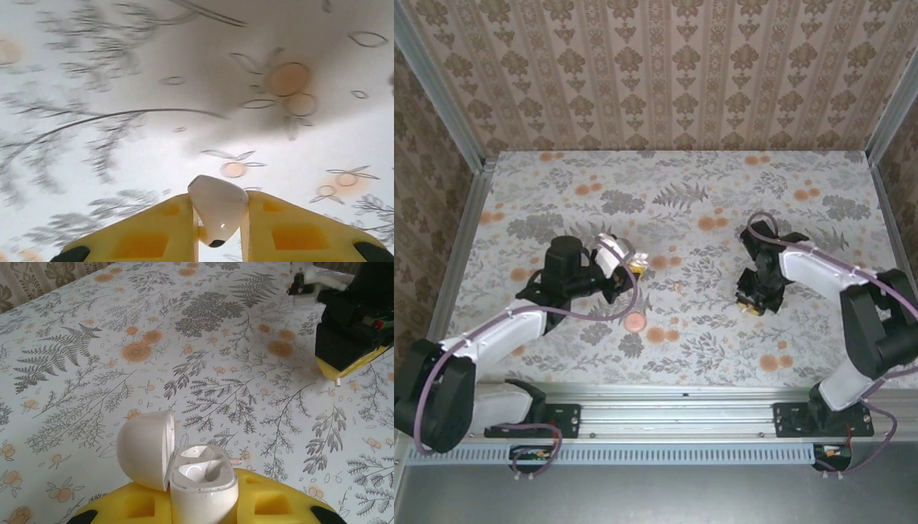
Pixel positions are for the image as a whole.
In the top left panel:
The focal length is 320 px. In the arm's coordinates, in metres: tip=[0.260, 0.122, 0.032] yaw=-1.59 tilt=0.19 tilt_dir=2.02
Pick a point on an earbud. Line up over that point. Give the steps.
Earbud: pixel (215, 214)
Where the gripper would land: (230, 153)
Offset right in the picture ≈ 0.001 m
Offset up in the picture ≈ 0.012 m (measured in the arm's xy plane; from this camera angle, the point appears below the landing spot)
Picture right, in the arm's axes = (cos(yaw), sin(yaw)) = (cos(-1.59), sin(-1.59)) = (-0.019, -1.000)
Picture up, in the arm's axes = (-sin(yaw), cos(yaw)) = (1.000, -0.019)
Move = offset right × picture right + offset up × picture up = 0.001 × (-0.019, -1.000) + 0.012 × (1.000, -0.019) = (0.012, -0.001) m
Target = tip + move = (0.260, 0.122) + (0.012, -0.001) = (0.272, 0.121) m
Length of the move = √(0.012² + (-0.001)²) = 0.012 m
Lined up already (within 0.02 m)? 0.012 < 0.02, so yes
